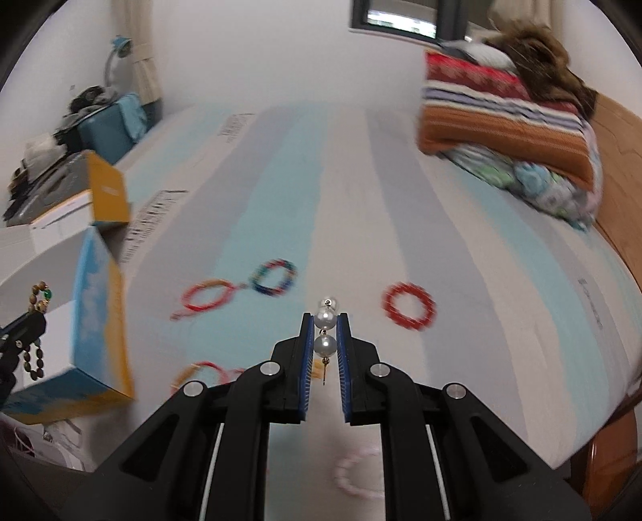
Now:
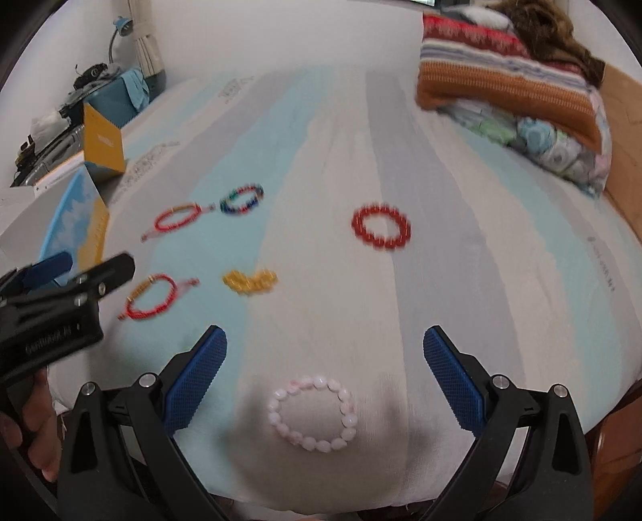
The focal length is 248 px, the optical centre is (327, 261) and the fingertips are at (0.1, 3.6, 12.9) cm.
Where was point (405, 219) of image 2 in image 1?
[429, 297]
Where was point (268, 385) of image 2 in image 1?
[335, 459]
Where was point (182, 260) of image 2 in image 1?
[225, 347]
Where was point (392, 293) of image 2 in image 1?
[423, 370]
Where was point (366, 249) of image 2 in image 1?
[397, 330]
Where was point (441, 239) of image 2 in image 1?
[459, 313]
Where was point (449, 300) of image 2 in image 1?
[467, 369]
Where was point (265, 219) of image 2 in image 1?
[302, 299]
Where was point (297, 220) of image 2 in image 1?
[333, 302]
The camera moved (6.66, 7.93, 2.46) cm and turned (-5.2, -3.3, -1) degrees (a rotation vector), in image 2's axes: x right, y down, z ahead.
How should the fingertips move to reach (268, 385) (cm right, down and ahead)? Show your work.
Match in image 1: (335, 459)
Lens distortion: too large to triangulate
Depth: about 19.1 cm
Right of the camera: about -5.1 cm
Down from the camera: about 10.8 cm
From the fingertips = (right, down, depth) - fingertips = (-5.1, 10.8, 19.1) - (0.1, 3.6, 12.9) = (-5.2, 7.2, 6.2) cm
Is that point where the fingertips would close? no
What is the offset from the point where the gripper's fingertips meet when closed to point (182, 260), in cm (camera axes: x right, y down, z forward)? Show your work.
Match in image 1: (225, 347)
Lens distortion: too large to triangulate
Depth: about 26.6 cm
Right of the camera: about -17.8 cm
Down from the camera: about -0.1 cm
From the fingertips = (right, down, depth) - fingertips = (-17.8, -0.1, 26.6) - (0.1, 3.6, 12.9) = (-17.9, -3.7, 13.7) cm
Is that point where the fingertips would close? no
